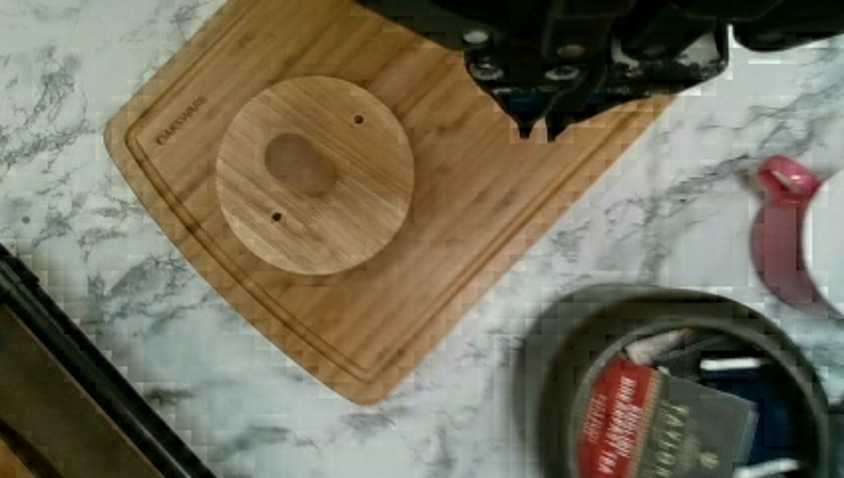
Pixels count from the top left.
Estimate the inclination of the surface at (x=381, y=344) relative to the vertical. 89 deg
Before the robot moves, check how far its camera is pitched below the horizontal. 86 deg
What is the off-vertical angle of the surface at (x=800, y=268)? 7 deg
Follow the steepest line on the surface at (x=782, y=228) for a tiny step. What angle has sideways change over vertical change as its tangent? 1 deg
